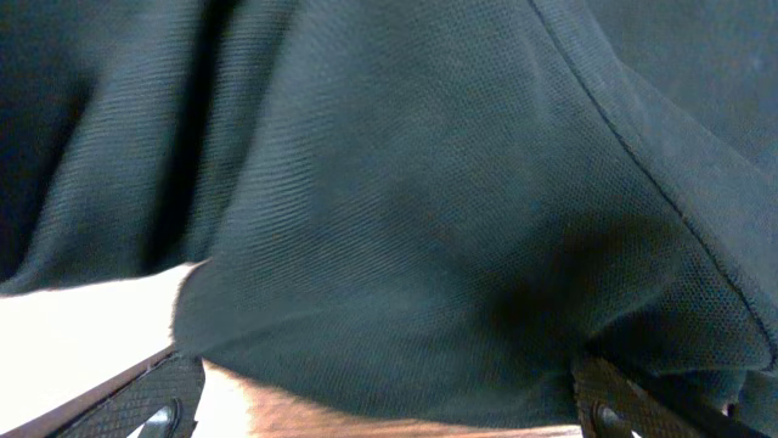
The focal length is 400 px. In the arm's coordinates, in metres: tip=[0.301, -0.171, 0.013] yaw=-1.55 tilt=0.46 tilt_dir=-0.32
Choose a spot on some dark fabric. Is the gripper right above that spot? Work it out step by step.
Dark fabric: at (552, 231)
Going straight down, the gripper lands at: (383, 354)
Error right in the image ~ 0.037 m
Error up in the image ~ 0.031 m
Image right, in the arm's axes = (cos(yaw), sin(yaw)) = (cos(-1.55), sin(-1.55)) = (0.021, -1.000)
Image up, in the arm's axes = (-sin(yaw), cos(yaw)) = (1.000, 0.021)
Move = error right * image right + error up * image up = 0.037 * (0.021, -1.000) + 0.031 * (1.000, 0.021) = (0.032, -0.036) m
Target = tip + move = (0.301, -0.171) + (0.032, -0.036) = (0.333, -0.207) m
Length of the move = sqrt(0.032**2 + (-0.036)**2) = 0.048 m
Lined up (within 0.02 m)? 0.048 >= 0.02, so no
